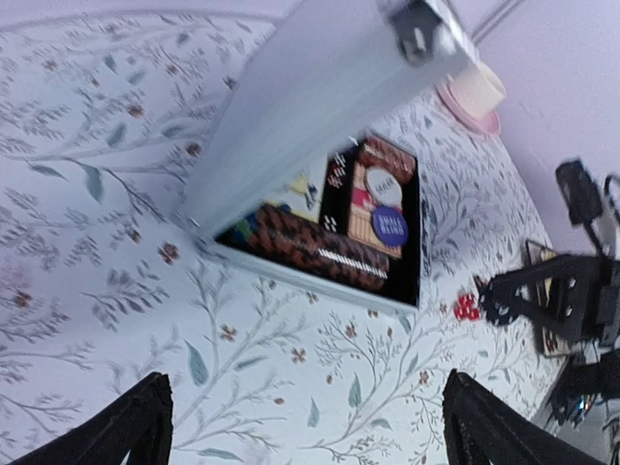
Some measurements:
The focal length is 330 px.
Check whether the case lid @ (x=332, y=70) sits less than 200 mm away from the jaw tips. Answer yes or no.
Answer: Yes.
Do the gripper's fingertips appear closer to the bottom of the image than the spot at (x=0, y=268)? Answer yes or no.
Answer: Yes.
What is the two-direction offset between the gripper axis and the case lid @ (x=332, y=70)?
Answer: 8 mm right and 91 mm up.
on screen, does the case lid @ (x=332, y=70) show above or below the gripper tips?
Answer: Above.
